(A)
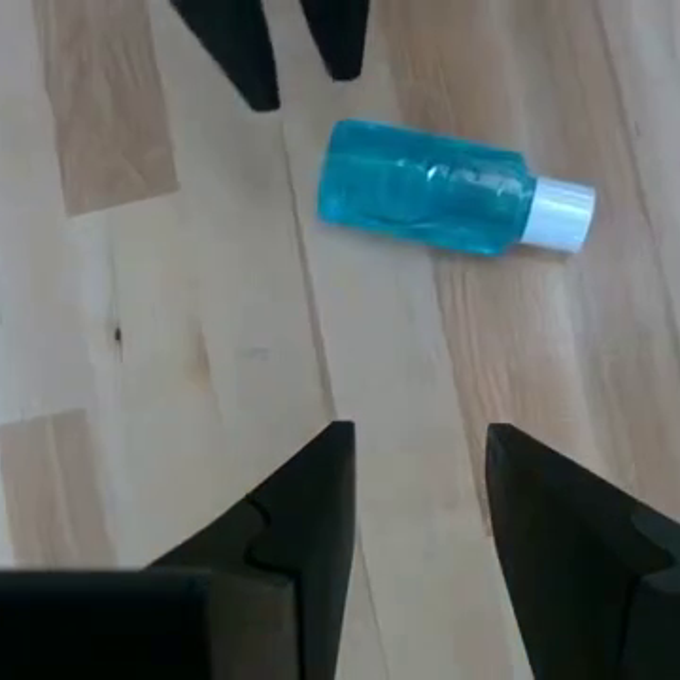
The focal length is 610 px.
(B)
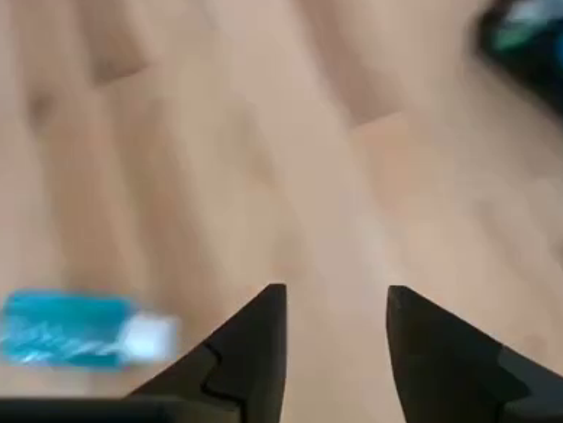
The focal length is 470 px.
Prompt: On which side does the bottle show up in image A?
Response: right

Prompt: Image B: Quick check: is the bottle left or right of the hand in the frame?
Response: left

